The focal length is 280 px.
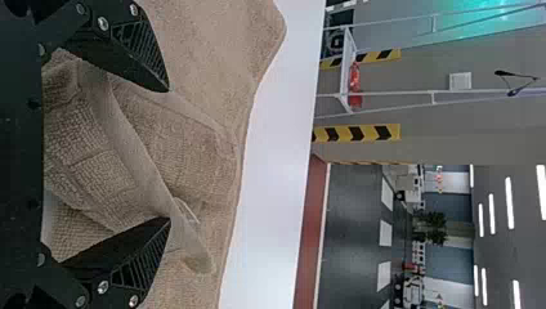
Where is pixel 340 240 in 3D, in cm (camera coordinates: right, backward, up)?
(81.1, -357.1, -111.1)

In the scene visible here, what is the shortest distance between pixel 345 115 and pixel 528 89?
103.4 cm

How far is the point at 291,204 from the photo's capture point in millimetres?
451

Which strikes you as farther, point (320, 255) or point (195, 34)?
point (320, 255)

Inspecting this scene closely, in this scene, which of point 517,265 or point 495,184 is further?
point 495,184

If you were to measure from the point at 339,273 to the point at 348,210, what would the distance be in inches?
33.04

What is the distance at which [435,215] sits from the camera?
42.724 feet

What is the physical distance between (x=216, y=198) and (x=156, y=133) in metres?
0.080

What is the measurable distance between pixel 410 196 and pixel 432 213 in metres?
6.308

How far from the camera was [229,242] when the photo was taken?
293mm

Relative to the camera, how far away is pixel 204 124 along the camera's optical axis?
23.7 cm

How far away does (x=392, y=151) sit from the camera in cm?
225.9

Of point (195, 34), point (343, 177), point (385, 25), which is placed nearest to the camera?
point (195, 34)

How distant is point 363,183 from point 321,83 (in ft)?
9.374

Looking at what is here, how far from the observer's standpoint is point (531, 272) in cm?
553.3

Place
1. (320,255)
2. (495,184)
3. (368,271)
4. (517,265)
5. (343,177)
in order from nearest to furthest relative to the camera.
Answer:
(320,255) → (343,177) → (368,271) → (517,265) → (495,184)

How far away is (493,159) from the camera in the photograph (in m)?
2.115

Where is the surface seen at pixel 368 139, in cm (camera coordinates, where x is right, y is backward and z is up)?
(67.7, -206.1, 10.0)

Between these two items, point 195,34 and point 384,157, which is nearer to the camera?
point 195,34

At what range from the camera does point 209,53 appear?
10.27 inches

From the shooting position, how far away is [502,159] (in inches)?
82.28

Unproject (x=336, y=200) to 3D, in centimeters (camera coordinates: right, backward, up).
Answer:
(73.3, -344.1, -57.7)

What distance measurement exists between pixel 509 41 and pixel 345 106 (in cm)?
109.3
